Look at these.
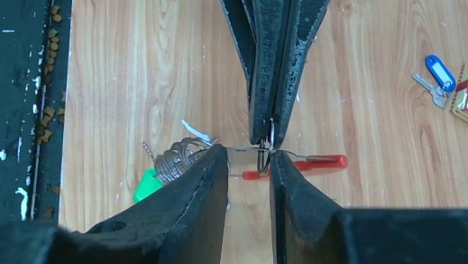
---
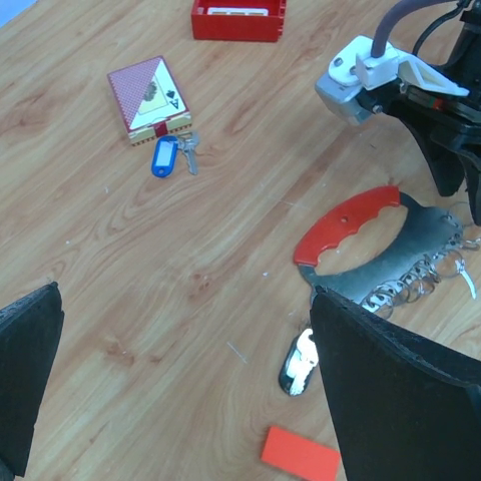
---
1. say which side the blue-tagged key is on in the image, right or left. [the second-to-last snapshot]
right
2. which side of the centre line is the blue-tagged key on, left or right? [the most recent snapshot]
left
